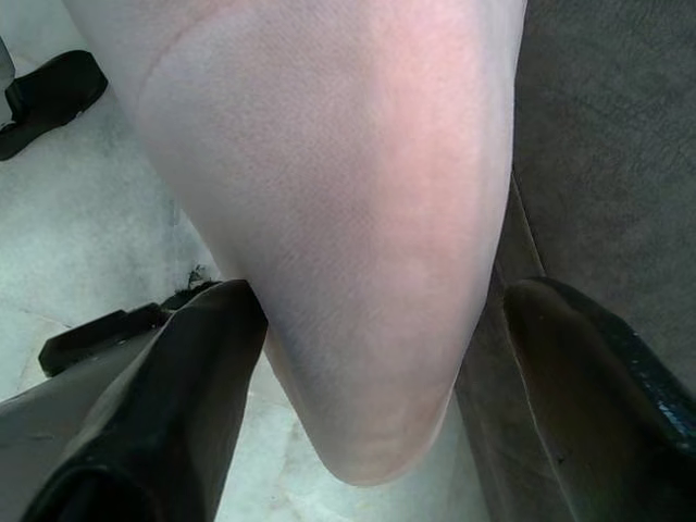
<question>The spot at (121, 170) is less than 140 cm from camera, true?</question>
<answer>yes</answer>
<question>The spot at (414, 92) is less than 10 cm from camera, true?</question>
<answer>yes</answer>
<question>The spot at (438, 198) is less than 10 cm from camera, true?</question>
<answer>yes</answer>
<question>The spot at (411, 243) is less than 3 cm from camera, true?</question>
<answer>no</answer>
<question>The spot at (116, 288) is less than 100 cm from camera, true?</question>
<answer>yes</answer>
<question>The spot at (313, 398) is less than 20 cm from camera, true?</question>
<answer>yes</answer>
